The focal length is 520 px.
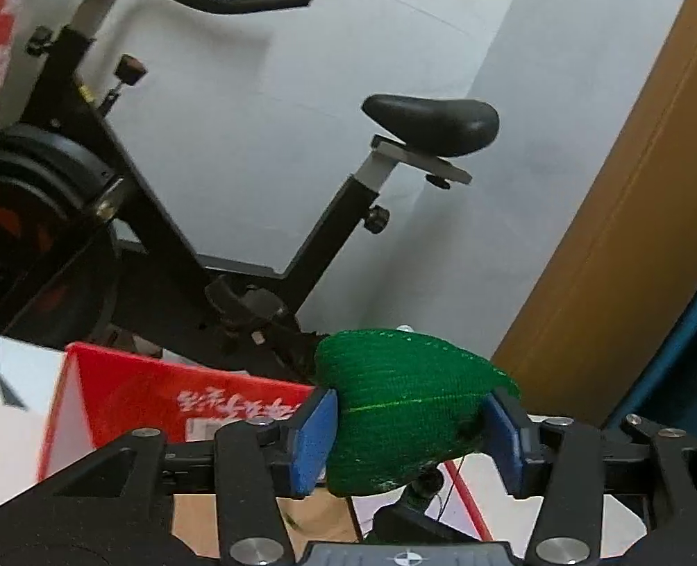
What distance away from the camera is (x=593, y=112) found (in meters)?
0.726

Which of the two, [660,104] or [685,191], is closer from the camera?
[660,104]

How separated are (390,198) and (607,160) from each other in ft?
2.096

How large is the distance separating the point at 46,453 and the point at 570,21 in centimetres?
100.5

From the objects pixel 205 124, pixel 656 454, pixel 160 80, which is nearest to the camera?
pixel 656 454

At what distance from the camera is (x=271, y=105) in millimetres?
1067

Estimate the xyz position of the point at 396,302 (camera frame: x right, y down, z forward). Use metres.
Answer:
(0.115, 0.048, 1.256)

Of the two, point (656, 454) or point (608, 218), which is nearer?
point (656, 454)

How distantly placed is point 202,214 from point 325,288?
0.380 meters

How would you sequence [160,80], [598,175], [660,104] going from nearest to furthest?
[660,104] → [598,175] → [160,80]

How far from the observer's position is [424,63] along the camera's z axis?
3.557 feet

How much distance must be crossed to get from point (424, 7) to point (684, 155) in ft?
2.166

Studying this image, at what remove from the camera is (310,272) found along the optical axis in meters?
0.977

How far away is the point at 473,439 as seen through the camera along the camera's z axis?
141mm

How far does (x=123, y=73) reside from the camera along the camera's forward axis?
2.378ft

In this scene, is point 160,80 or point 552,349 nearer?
point 552,349

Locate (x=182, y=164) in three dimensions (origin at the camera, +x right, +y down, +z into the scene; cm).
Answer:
(-36.9, -25.8, 108.5)

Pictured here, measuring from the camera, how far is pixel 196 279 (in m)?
0.926

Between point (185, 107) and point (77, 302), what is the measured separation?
1.505ft

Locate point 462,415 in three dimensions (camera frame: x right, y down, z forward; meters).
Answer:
(0.031, 0.037, 0.138)

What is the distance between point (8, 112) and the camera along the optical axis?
2.502ft

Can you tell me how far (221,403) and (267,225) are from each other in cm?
84.7

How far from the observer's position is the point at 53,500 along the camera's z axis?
0.065 m
